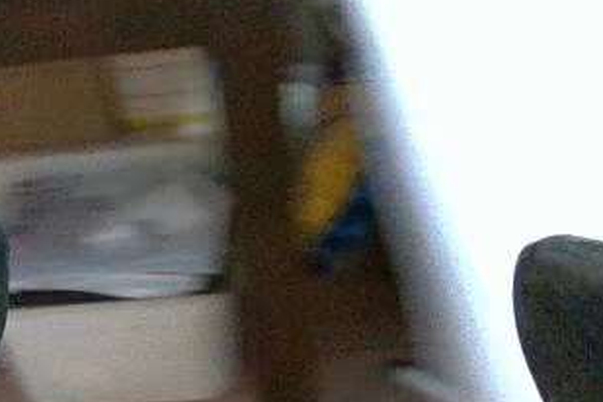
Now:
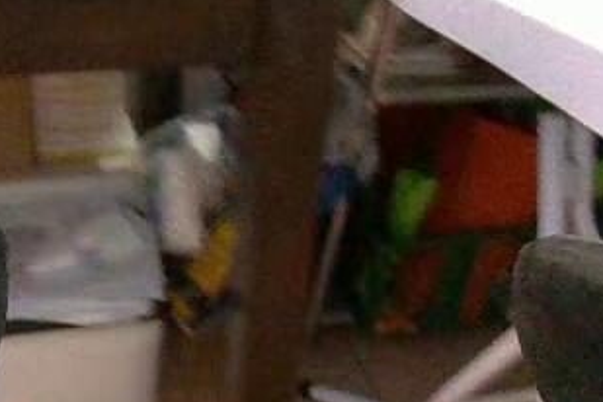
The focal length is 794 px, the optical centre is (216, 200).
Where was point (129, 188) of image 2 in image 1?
[199, 155]
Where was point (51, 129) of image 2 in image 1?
[133, 97]
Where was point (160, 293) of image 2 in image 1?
[211, 265]
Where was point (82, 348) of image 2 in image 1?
[138, 318]
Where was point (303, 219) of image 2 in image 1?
[287, 204]
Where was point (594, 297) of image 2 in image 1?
on the gripper
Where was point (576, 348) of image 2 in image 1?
on the gripper
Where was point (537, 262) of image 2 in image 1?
on the gripper
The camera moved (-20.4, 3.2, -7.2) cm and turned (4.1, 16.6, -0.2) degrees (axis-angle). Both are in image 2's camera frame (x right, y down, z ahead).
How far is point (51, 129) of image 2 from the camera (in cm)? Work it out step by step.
Match in image 1: (133, 97)
Lens distortion: small
Corrected for the turn = (133, 97) rotated by (-4.1, -16.6, 0.2) degrees = (-112, 148)
Shift in x = -112 − 51 = -163 px
Pixels from centre = -112 − 216 = -328 px
Depth = (focal length × move right − pixels from centre × move ahead) ÷ shift = (794 × (-20.4) − (-328) × (-7.2)) ÷ (-163) = (-16197.6 − 2361.6) ÷ (-163) = -18559.2 ÷ (-163) = 113.9 cm
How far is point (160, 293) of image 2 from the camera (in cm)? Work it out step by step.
Match in image 1: (211, 265)
Lens distortion: small
Corrected for the turn = (211, 265) rotated by (-4.1, -16.6, 0.2) degrees = (-28, 327)
Shift in x = -28 − 160 = -188 px
Pixels from centre = -28 − 216 = -244 px
Depth = (focal length × move right − pixels from centre × move ahead) ÷ shift = (794 × (-20.4) − (-244) × (-7.2)) ÷ (-188) = (-16197.6 − 1756.8) ÷ (-188) = -17954.4 ÷ (-188) = 95.5 cm
